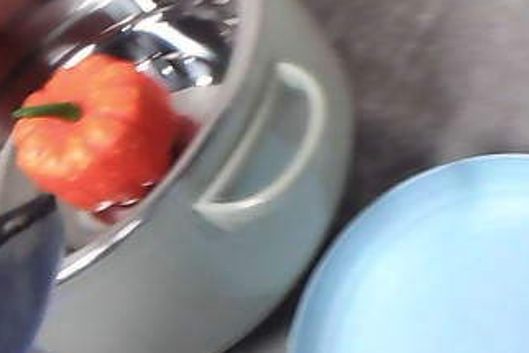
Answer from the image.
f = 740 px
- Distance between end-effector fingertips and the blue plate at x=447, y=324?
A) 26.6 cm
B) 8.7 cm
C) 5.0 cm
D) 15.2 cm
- C
